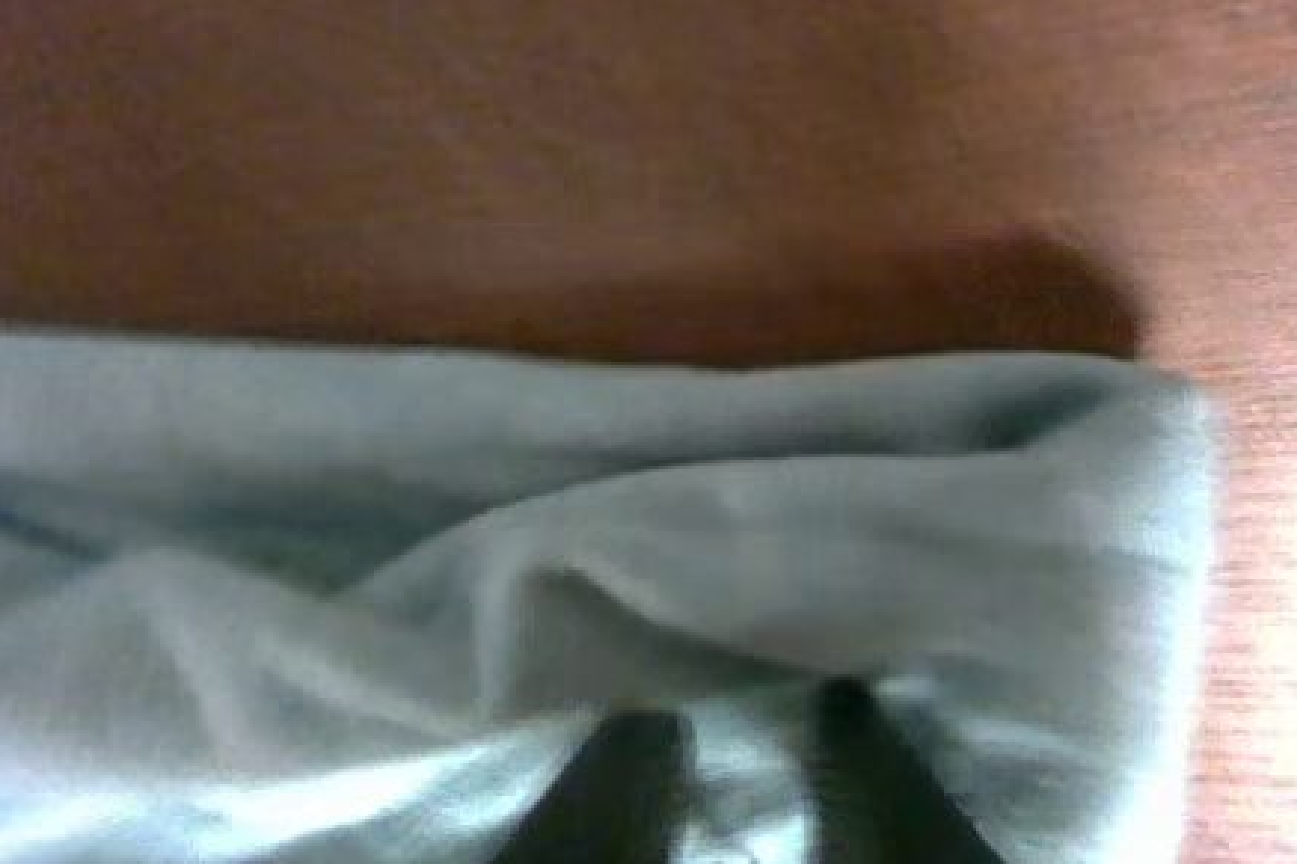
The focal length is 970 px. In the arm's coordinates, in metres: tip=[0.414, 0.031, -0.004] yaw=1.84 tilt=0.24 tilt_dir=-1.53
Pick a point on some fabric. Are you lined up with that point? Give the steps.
Fabric: pixel (250, 595)
Going straight down, the gripper lands at: (743, 727)
Error right in the picture ≈ -0.052 m
Error up in the picture ≈ 0.009 m
Picture right, in the arm's axes = (cos(yaw), sin(yaw)) = (cos(1.84), sin(1.84)) = (-0.266, 0.964)
Picture up, in the arm's axes = (-sin(yaw), cos(yaw)) = (-0.964, -0.266)
Move = error right * picture right + error up * picture up = -0.052 * (-0.266, 0.964) + 0.009 * (-0.964, -0.266) = (0.005, -0.053) m
Goal = tip + move = (0.414, 0.031) + (0.005, -0.053) = (0.419, -0.022) m
Length of the move = sqrt(0.005^2 + (-0.053)^2) = 0.053 m
Lined up (within 0.02 m)? 0.053 >= 0.02, so no
